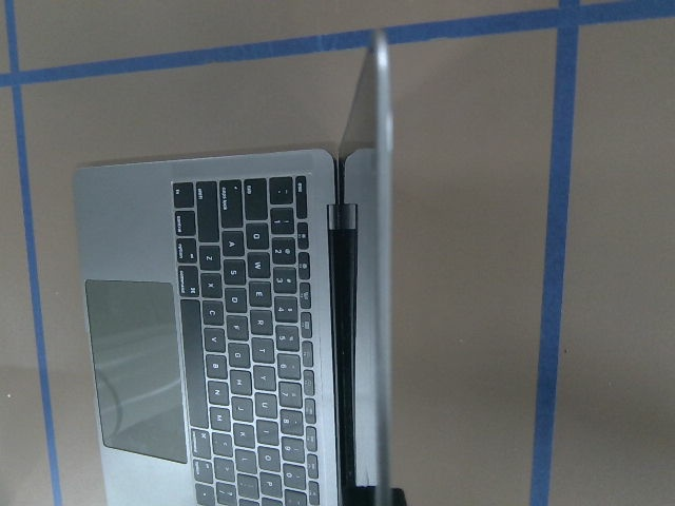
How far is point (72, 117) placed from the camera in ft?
1.22

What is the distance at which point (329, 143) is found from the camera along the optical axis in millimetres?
302

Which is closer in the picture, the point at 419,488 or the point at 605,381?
the point at 605,381

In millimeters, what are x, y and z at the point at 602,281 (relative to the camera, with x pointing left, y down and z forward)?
(-140, 14, 258)

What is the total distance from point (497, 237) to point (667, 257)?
0.270 ft

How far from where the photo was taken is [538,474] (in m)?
0.28

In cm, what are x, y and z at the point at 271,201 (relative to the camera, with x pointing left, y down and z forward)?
(4.2, -3.4, 31.4)

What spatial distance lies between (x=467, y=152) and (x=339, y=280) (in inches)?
4.24

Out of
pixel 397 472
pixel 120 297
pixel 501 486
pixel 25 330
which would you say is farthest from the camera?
pixel 25 330

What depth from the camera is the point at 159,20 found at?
1.091 feet

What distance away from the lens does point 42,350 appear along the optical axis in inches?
16.33

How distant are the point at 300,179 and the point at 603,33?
180 millimetres

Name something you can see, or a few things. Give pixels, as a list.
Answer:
- lid [381,263]

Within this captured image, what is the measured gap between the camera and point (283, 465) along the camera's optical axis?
334mm

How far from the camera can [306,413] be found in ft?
1.06

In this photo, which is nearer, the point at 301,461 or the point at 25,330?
the point at 301,461

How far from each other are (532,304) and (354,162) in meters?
0.13

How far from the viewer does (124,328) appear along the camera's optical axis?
372mm
